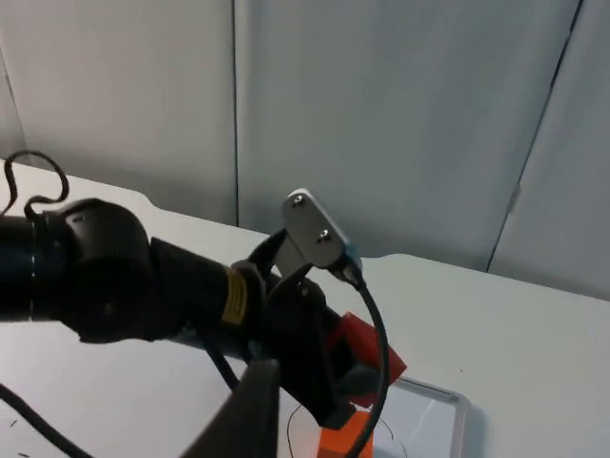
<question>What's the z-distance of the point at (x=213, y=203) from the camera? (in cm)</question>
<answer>95.9 centimeters</answer>
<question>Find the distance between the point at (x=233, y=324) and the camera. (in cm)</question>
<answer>35.2 centimeters</answer>
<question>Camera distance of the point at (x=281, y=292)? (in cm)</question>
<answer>37.7 centimeters</answer>
